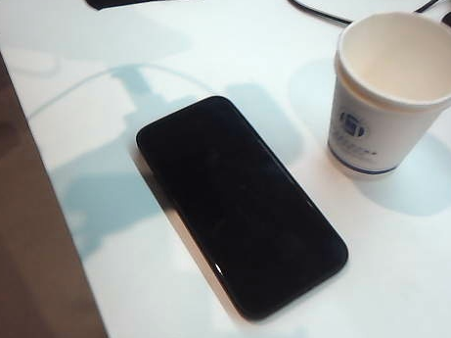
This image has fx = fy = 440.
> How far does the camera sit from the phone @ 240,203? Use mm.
roughly 300 millimeters
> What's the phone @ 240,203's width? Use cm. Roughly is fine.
roughly 9 centimeters
